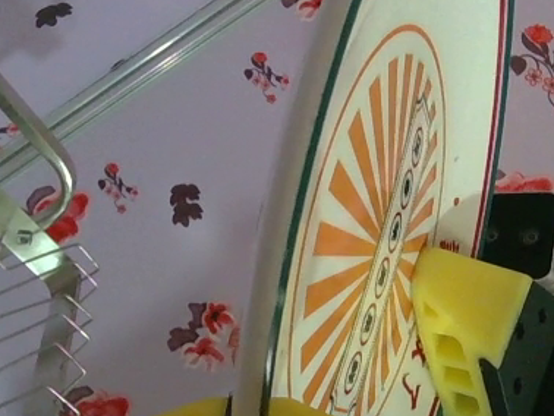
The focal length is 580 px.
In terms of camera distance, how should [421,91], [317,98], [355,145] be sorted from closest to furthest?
[317,98], [355,145], [421,91]

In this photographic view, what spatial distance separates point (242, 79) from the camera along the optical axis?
2.455 ft

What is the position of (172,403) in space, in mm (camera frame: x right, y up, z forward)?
(-134, -249, 721)

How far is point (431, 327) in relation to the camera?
0.189 meters

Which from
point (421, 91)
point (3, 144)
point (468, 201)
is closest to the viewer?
point (421, 91)

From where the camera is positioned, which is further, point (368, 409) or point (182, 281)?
point (182, 281)

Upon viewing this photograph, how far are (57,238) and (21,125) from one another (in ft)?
1.383

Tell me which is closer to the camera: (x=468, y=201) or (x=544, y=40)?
(x=468, y=201)

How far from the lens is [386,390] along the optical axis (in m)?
0.177

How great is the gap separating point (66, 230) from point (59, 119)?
15.0cm

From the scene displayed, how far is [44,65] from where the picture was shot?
2.170 ft

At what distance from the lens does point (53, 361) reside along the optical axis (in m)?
0.352

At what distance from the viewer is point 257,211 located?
731mm

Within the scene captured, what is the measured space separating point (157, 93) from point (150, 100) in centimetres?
1.4

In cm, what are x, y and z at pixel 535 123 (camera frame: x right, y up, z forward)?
(30.1, 9.8, 69.0)

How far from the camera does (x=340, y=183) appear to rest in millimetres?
116

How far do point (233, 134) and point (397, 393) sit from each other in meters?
0.587

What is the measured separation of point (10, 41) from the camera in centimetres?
59.5

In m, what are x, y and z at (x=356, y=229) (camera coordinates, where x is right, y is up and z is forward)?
(0.018, -0.005, 0.129)

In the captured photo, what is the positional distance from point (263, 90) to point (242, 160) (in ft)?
0.310

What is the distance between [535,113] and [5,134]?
662mm

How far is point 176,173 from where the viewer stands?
29.57 inches
